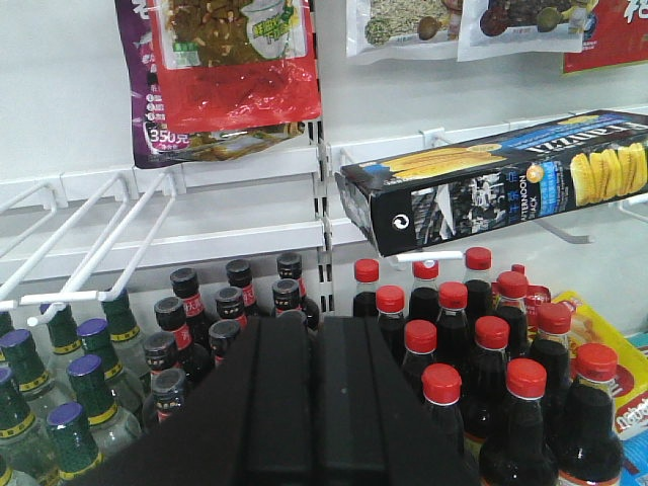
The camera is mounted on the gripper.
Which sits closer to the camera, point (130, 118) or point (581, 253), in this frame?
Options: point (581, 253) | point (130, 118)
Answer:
point (130, 118)
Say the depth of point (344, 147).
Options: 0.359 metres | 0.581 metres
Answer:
0.581 metres
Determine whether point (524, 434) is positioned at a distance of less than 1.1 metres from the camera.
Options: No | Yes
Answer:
Yes
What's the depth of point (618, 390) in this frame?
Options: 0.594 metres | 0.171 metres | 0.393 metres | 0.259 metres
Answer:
0.594 metres
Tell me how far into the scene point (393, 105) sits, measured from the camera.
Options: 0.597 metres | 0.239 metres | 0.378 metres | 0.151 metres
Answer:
0.597 metres
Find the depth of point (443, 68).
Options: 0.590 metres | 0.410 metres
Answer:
0.590 metres
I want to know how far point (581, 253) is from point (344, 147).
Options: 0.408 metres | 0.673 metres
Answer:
0.408 metres
